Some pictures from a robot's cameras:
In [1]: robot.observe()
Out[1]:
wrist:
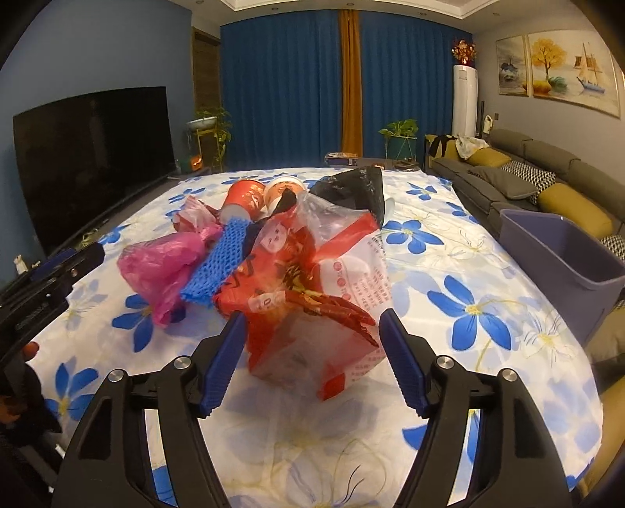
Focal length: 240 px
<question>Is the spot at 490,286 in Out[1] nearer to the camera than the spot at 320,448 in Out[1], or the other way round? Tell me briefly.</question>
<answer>The spot at 320,448 in Out[1], I think.</answer>
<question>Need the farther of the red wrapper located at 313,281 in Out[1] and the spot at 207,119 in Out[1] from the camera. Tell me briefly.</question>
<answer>It's the spot at 207,119 in Out[1].</answer>
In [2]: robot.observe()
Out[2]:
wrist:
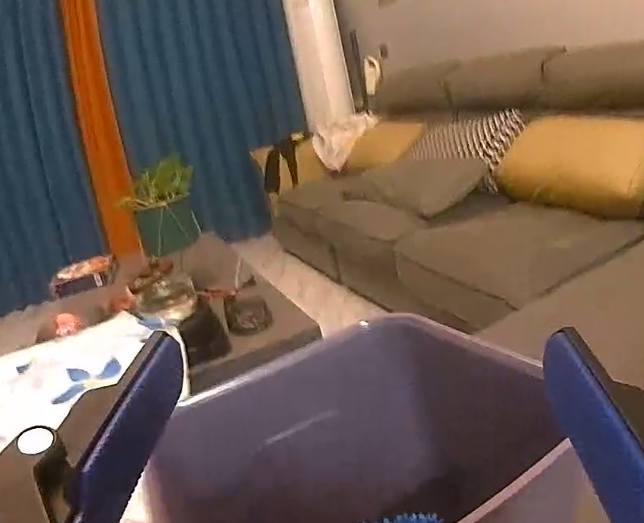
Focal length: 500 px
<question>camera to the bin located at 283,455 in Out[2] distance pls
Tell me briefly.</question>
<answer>It's roughly 38.9 cm from the lens.</answer>
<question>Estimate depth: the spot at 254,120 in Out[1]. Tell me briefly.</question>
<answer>I'd estimate 297.1 cm.</answer>
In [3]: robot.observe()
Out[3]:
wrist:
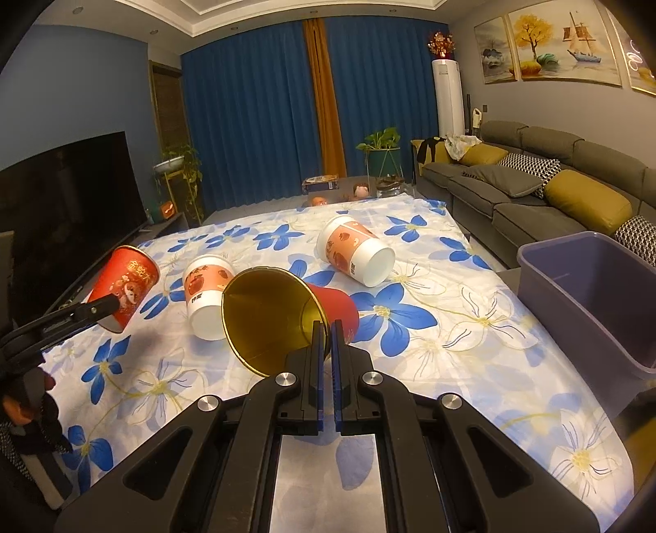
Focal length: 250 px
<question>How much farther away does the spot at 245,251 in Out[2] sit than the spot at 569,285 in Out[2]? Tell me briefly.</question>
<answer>Roughly 223.7 cm farther from the camera.</answer>
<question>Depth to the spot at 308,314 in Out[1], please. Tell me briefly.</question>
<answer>Estimated at 11.6 cm.</answer>
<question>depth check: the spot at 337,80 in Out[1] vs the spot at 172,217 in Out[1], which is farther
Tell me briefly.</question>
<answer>The spot at 337,80 in Out[1] is further away.</answer>
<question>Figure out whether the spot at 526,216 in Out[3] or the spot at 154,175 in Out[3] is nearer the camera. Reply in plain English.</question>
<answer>The spot at 526,216 in Out[3], by the look of it.</answer>
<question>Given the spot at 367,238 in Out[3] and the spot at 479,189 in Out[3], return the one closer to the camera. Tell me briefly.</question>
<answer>Should be the spot at 367,238 in Out[3].</answer>
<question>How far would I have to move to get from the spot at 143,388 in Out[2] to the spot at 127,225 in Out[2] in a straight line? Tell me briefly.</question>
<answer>Close to 334.2 cm.</answer>
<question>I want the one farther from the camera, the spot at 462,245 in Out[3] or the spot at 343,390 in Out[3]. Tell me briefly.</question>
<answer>The spot at 462,245 in Out[3] lies farther out.</answer>
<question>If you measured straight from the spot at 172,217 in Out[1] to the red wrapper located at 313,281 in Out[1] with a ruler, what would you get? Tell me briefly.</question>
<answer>That's roughly 43.7 cm.</answer>
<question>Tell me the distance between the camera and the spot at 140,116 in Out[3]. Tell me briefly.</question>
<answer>Roughly 163.1 cm from the viewpoint.</answer>
